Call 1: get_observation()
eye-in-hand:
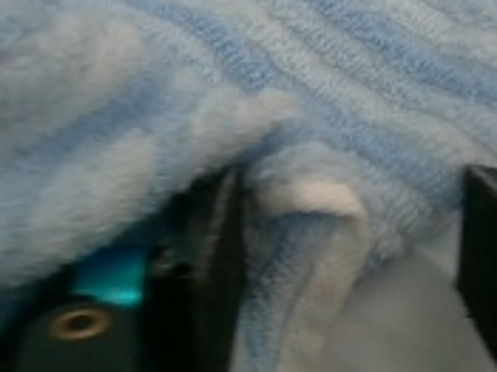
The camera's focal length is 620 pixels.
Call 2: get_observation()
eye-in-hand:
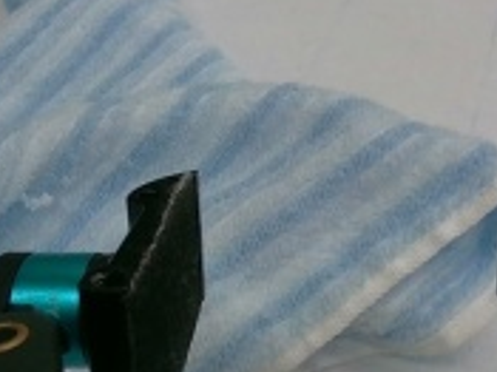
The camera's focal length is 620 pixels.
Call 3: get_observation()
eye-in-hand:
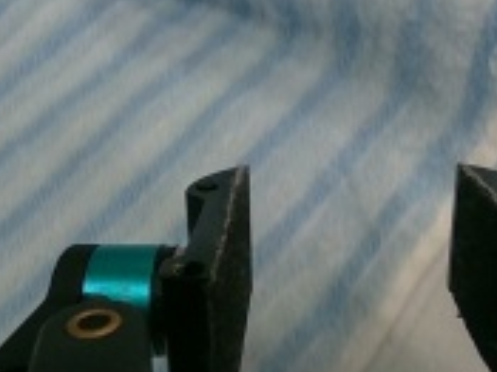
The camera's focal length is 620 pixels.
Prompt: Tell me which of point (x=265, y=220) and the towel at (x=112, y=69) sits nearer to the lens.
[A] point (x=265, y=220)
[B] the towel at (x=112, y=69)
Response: [A] point (x=265, y=220)

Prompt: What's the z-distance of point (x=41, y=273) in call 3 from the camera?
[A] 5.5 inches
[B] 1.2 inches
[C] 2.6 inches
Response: [A] 5.5 inches

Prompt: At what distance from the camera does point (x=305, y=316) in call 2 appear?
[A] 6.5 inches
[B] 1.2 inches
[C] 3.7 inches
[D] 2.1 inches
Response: [A] 6.5 inches

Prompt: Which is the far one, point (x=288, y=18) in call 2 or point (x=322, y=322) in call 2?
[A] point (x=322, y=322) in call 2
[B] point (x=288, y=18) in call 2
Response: [B] point (x=288, y=18) in call 2

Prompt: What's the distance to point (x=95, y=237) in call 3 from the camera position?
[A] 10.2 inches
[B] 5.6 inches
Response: [B] 5.6 inches

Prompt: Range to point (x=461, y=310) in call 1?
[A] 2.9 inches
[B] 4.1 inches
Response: [B] 4.1 inches

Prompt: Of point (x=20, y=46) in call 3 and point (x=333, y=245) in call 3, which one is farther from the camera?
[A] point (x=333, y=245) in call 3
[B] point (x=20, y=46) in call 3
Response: [B] point (x=20, y=46) in call 3

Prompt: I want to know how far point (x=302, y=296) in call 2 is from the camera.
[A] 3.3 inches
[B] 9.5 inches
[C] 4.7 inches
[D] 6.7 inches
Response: [D] 6.7 inches

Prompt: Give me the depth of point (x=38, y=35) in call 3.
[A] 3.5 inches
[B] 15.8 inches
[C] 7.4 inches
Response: [C] 7.4 inches

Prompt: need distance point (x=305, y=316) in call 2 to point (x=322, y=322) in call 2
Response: 0.2 inches

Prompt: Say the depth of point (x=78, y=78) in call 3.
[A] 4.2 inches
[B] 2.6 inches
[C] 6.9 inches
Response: [C] 6.9 inches

